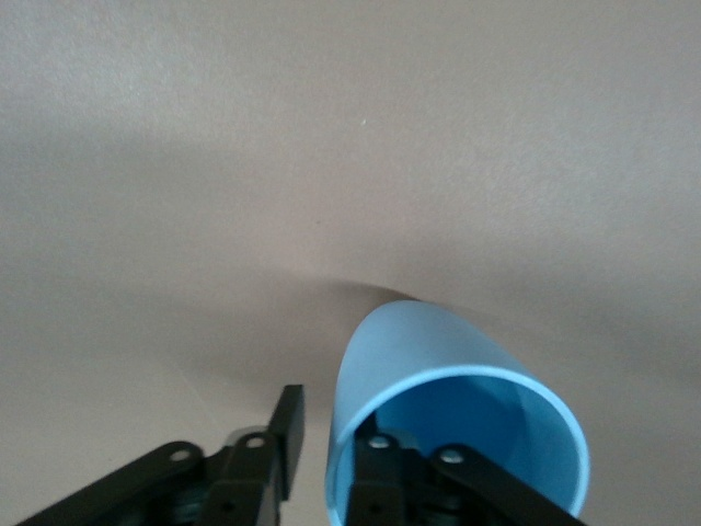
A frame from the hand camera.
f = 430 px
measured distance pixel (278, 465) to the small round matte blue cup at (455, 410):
11.0cm.
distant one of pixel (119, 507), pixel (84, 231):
Pixel (84, 231).
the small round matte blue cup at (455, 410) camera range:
20.4cm.
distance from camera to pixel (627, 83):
19.5cm.
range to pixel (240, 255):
20.6cm.
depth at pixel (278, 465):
12.0cm.
